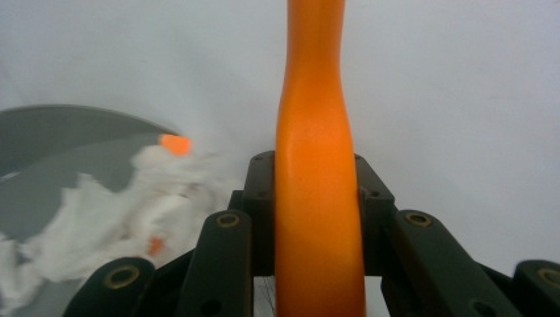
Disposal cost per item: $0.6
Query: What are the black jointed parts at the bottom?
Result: Gripper fingers
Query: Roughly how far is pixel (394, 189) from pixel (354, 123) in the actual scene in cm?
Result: 4.4 cm.
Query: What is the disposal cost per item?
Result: $0.6
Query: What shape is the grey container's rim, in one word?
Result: Curved
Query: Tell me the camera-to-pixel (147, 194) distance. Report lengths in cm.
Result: 16.4 cm.
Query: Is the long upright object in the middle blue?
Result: No, it's orange.
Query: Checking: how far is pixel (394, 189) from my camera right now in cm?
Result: 14.9 cm.
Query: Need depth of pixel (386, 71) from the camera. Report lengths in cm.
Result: 17.9 cm.
